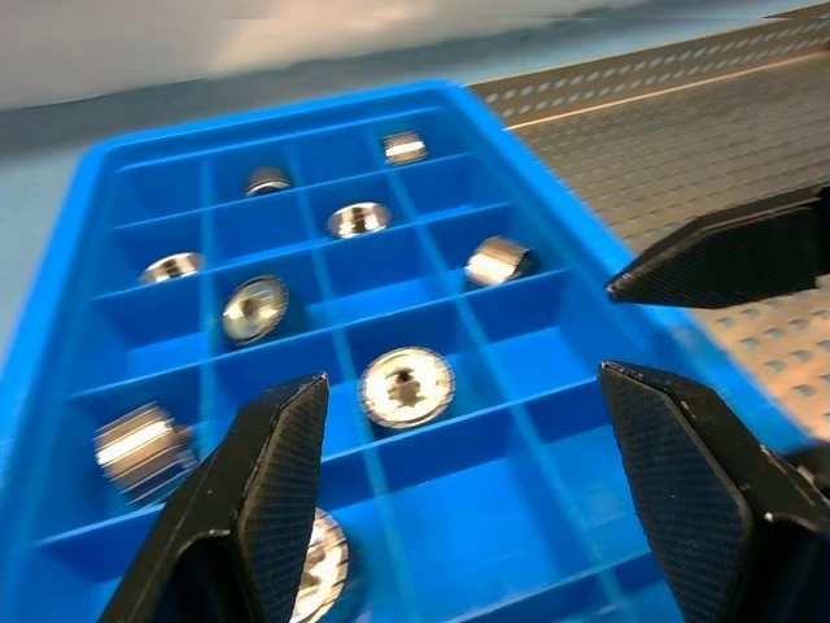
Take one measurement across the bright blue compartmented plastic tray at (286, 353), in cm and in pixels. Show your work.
Actual span ≈ 24.6 cm
Endpoints: (11, 353), (717, 353)
Apparent span = 717 − 11 = 706 px
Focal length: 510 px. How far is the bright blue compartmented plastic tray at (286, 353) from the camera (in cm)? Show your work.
Distance = focal length × actual span / apparent span = 510 × 24.6 / 706 = 17.8 cm
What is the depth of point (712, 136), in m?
0.42
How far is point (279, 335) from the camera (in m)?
0.23
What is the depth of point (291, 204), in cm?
27.1
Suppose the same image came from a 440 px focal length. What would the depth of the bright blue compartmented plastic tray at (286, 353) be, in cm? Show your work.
Distance = focal length × actual span / apparent span = 440 × 24.6 / 706 = 15.3 cm
